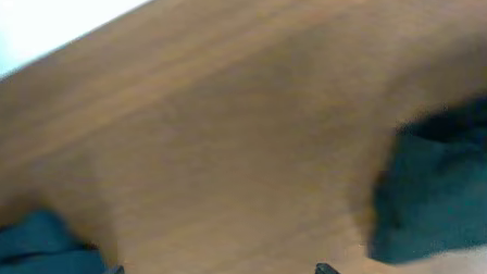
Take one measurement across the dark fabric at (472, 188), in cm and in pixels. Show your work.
True size ≈ 14.6 cm
Edges: (458, 108), (483, 243)
Size in the image = √((483 − 458)² + (243 − 108)²) = 137 px
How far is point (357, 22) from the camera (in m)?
0.429
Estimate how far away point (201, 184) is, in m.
0.444
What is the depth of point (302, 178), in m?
0.416
